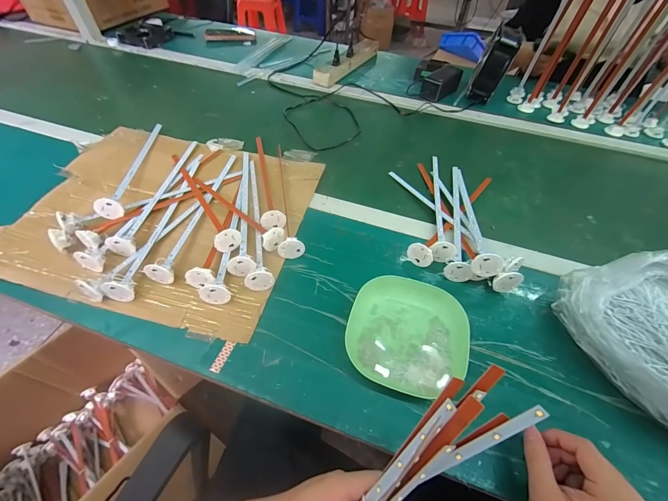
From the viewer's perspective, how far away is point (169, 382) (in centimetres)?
69.8

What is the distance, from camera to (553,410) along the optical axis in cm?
33.9

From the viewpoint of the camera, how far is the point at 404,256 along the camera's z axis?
46.4 centimetres

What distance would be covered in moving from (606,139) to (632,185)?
0.558 ft

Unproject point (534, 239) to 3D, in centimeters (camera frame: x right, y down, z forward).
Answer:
(33.9, -1.8, 50.8)

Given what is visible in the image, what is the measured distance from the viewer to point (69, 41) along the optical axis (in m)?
0.977

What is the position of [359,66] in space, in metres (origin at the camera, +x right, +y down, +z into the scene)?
(0.079, -0.568, 0.931)

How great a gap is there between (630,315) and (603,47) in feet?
2.540

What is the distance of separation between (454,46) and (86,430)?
9.874ft

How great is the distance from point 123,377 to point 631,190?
144.4 cm

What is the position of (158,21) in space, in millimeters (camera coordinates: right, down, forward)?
(-612, -798, 1047)

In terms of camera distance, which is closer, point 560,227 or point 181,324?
point 181,324

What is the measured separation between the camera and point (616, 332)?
336 mm

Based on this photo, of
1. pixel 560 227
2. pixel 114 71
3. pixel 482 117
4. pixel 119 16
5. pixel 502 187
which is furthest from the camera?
pixel 119 16

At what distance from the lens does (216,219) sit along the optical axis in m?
0.484

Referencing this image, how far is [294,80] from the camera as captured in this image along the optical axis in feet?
2.779

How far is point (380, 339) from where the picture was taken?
0.383 meters

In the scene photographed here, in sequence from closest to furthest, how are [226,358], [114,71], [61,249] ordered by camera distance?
[226,358] → [61,249] → [114,71]

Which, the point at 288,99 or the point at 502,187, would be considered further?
the point at 288,99

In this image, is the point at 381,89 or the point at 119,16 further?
the point at 119,16

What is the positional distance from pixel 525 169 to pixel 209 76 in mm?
840

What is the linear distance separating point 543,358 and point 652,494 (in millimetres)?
144

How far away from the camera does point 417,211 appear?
1.751 ft
